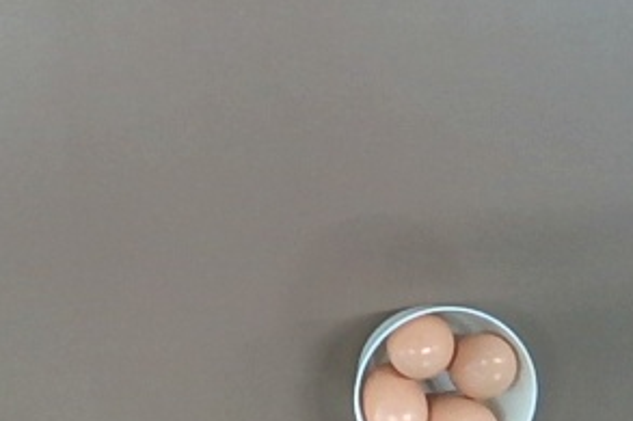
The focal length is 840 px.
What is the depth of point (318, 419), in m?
0.581
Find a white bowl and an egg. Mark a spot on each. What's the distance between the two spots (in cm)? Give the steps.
White bowl: pixel (515, 409), depth ≈ 55.3 cm
Egg: pixel (422, 344), depth ≈ 53.0 cm
Difference across the image ≈ 8.4 cm
Depth difference = 55.3 - 53.0 = 2.3 cm
Distance = √(difference across the image² + depth difference²) = √(8.4² + 2.3²) = 8.7 cm
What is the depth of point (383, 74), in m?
0.557
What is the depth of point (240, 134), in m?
0.560
